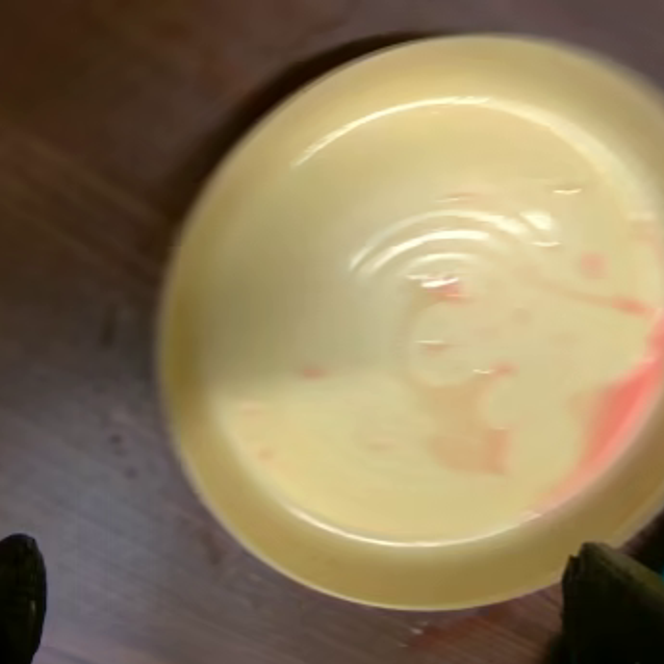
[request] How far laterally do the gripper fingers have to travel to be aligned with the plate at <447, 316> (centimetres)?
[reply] Taken left-right from the claw, the plate at <447, 316> is located 4.5 centimetres to the right.
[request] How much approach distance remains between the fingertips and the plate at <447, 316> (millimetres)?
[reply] The along-axis distance from the fingertips to the plate at <447, 316> works out to 113 millimetres.
